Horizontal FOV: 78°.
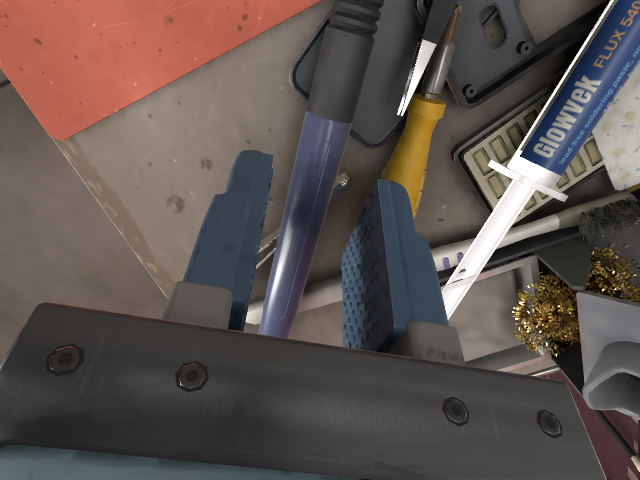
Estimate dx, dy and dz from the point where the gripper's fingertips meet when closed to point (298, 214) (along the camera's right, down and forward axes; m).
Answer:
(-0.005, 0.000, 0.008)

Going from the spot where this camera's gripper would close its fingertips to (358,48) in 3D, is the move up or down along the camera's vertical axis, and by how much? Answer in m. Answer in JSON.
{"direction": "up", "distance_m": 0.046}

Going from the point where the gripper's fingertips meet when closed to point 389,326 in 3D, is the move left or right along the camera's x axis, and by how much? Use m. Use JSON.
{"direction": "right", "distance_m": 0.018}

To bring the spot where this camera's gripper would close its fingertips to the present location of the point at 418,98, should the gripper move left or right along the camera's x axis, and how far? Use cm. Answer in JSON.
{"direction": "right", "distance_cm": 3.5}

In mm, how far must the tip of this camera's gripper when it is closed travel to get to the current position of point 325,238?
39

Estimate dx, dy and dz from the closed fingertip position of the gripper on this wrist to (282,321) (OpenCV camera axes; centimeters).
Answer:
(-1.3, 4.3, 3.0)

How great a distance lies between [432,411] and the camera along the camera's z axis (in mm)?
65

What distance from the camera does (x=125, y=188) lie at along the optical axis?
154 millimetres

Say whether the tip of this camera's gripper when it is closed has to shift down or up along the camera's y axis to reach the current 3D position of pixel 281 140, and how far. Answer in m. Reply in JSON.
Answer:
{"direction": "up", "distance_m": 0.028}

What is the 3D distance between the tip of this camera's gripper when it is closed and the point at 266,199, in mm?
28

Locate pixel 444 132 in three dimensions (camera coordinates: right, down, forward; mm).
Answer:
(47, -41, 150)

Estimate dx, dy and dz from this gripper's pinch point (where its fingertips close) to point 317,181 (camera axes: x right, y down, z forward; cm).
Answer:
(0.2, -1.0, 0.2)

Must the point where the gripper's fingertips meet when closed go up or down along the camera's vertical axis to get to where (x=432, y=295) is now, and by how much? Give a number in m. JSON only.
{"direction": "down", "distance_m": 0.022}

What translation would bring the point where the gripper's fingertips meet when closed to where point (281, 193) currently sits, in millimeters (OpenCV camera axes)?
(-13, -9, 28)

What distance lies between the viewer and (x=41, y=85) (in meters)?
0.13

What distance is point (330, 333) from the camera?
0.636ft

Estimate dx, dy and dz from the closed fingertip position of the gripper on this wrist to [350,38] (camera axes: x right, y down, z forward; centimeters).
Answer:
(1.1, -4.8, -1.7)

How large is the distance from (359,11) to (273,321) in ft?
0.37
